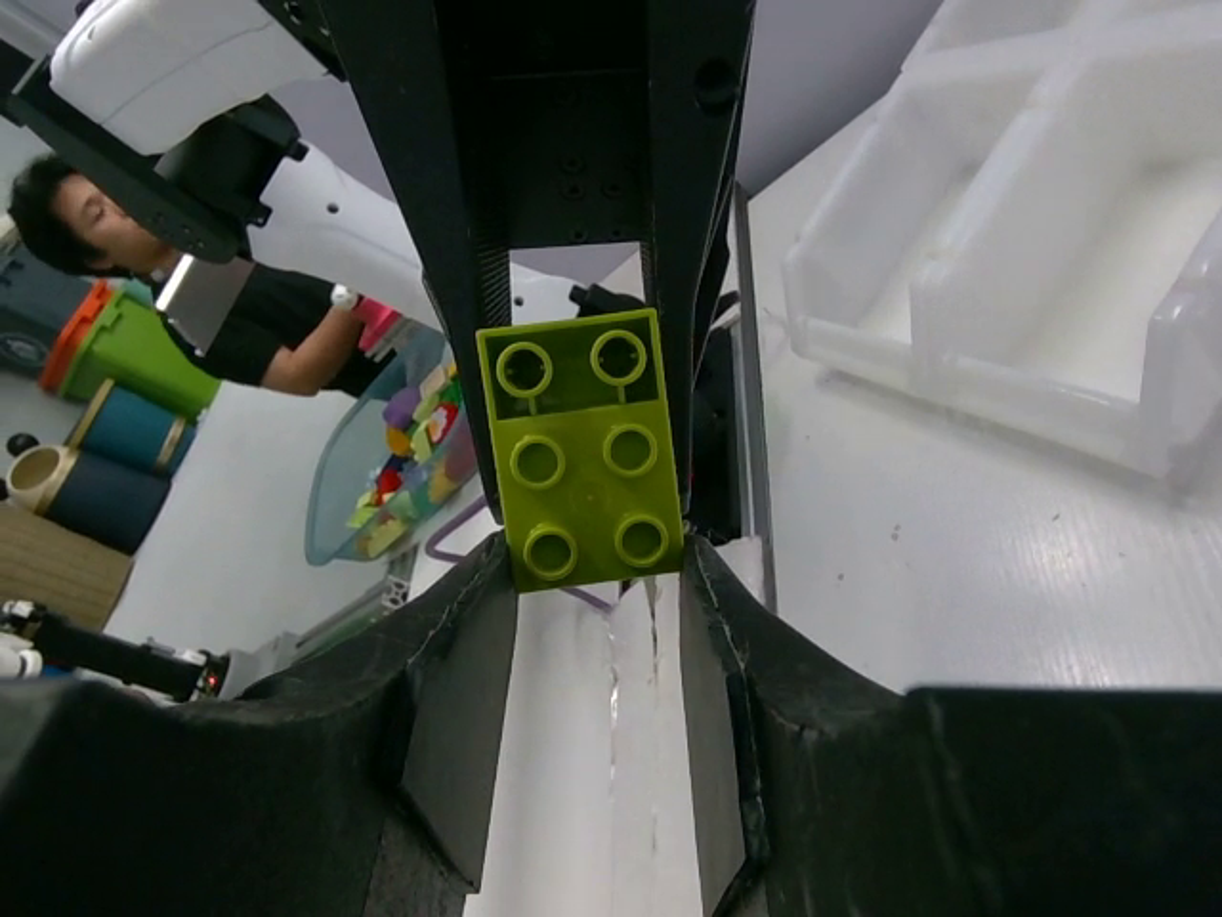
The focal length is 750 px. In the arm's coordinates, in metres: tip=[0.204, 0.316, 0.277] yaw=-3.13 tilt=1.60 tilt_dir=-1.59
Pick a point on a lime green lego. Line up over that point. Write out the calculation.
Lime green lego: at (575, 390)
Where the gripper would land: (1103, 831)
Error right in the picture ≈ 0.022 m, ignoring height (the point only appears left of the landing spot because of the viewpoint)
Error up in the picture ≈ 0.008 m
Picture right, in the arm's axes = (cos(yaw), sin(yaw)) = (cos(-3.13), sin(-3.13)) = (-1.000, -0.012)
Picture up, in the arm's axes = (-sin(yaw), cos(yaw)) = (0.012, -1.000)
Move = error right · picture right + error up · picture up = 0.022 · (-1.000, -0.012) + 0.008 · (0.012, -1.000) = (-0.022, -0.008) m
New position = tip + move = (0.204, 0.316) + (-0.022, -0.008) = (0.182, 0.308) m
Length of the move = √((-0.022)² + (-0.008)²) = 0.023 m
Lined up to begin with (within 0.02 m)? 0.023 ≥ 0.02, so no
